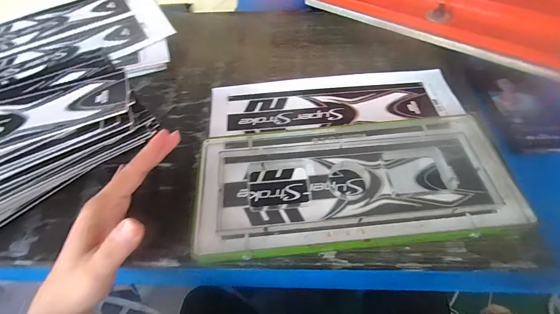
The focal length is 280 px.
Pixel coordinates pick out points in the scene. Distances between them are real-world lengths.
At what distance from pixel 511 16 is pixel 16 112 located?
0.56m

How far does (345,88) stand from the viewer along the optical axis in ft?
1.31

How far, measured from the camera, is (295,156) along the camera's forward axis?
12.46 inches

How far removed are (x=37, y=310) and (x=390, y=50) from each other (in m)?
0.50

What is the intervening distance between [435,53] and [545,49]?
11.9 cm

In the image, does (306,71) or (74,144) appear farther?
(306,71)

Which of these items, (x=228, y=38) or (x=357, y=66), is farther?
(x=228, y=38)

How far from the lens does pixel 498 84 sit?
1.337 ft

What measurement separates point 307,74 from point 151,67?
0.23 meters

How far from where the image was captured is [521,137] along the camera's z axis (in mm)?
340

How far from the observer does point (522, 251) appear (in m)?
0.26

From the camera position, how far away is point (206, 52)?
17.78 inches

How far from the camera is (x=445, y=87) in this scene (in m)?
0.38

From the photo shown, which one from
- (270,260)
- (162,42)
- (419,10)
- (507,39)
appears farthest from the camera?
(162,42)

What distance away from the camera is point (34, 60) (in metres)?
0.43

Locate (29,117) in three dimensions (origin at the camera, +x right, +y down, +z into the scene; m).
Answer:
(-0.250, -0.039, 0.282)

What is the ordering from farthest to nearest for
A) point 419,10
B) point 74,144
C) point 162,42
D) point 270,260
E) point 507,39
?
point 162,42, point 419,10, point 507,39, point 74,144, point 270,260

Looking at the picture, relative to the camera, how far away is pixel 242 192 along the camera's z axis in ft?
0.98

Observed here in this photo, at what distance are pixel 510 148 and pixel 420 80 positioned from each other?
0.452ft

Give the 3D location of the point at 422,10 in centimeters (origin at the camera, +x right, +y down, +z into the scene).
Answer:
(19.0, -19.7, 37.9)

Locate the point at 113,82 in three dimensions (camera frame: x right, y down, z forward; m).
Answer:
(-0.180, -0.081, 0.306)

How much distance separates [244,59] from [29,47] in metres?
0.35

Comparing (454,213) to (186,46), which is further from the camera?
(186,46)
